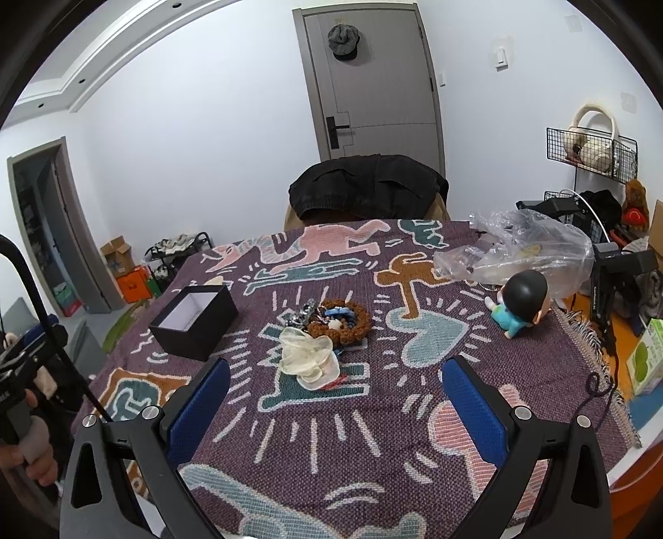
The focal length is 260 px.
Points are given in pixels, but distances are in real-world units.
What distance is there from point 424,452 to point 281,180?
1849mm

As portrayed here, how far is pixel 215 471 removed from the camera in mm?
190

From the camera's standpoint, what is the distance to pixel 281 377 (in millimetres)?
293

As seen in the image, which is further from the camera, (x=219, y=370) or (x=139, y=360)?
(x=139, y=360)

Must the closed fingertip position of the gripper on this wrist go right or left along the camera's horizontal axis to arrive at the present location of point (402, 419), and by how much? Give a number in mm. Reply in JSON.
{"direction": "right", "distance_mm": 64}

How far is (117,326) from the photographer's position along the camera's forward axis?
5.951ft

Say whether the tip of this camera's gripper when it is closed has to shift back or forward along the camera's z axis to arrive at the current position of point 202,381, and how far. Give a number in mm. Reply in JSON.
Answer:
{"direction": "back", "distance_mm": 45}

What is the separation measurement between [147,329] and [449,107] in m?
1.87

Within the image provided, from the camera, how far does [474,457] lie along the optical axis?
16.9 centimetres

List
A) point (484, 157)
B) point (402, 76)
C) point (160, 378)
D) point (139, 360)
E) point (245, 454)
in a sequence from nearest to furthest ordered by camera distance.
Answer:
point (245, 454), point (160, 378), point (139, 360), point (484, 157), point (402, 76)

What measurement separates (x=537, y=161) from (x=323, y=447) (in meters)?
1.09

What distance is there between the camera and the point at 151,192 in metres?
1.69

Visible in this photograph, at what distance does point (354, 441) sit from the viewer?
0.693 feet

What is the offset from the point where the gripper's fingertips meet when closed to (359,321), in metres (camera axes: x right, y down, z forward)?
(0.031, 0.012, 0.214)

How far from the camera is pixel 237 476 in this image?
18.6cm

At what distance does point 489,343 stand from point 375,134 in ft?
5.51

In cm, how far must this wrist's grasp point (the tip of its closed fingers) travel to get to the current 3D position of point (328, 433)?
14.7

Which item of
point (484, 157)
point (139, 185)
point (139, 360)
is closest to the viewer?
point (139, 360)

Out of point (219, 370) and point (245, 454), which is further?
point (245, 454)

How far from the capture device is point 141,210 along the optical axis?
1.77 m

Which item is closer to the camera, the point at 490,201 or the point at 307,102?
the point at 490,201

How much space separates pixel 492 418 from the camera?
6.3 cm

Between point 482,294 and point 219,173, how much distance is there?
6.318ft

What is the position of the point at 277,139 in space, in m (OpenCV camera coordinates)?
(-0.409, -1.026, 1.556)

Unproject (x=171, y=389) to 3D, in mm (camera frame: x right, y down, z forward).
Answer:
(-234, 148, 288)

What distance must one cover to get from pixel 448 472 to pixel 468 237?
19.20 inches

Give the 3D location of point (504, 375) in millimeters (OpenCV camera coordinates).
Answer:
(189, 100, 228)
